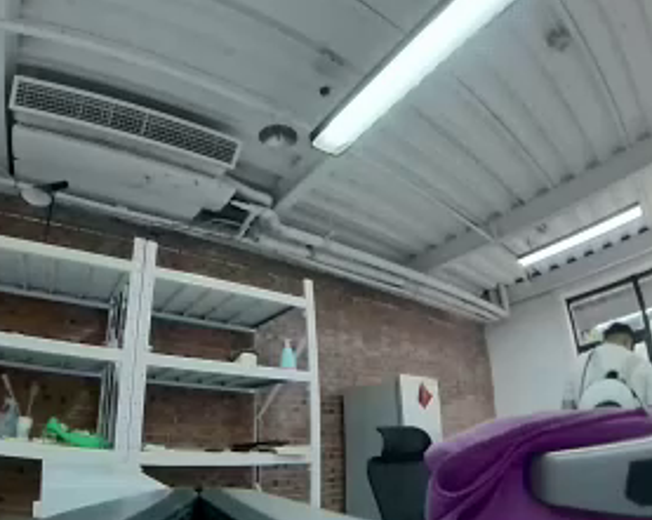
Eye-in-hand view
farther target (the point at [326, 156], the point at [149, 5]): point at [326, 156]
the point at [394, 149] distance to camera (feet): 8.6
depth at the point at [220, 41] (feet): 5.5
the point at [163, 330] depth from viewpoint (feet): 6.8
